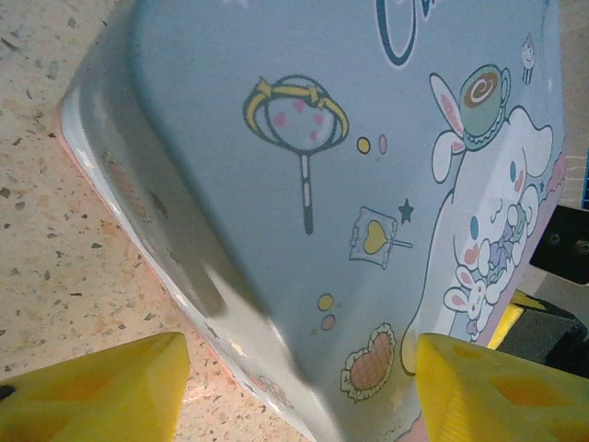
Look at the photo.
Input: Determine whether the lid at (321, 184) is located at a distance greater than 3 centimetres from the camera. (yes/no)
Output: Yes
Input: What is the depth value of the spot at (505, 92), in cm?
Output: Roughly 11.0 centimetres.
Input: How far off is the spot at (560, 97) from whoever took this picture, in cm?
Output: It's roughly 14.7 centimetres from the lens.
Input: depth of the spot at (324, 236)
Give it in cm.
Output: 6.5 centimetres from the camera.
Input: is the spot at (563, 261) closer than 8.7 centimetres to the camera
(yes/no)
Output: No
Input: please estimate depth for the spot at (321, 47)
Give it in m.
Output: It's 0.061 metres away.
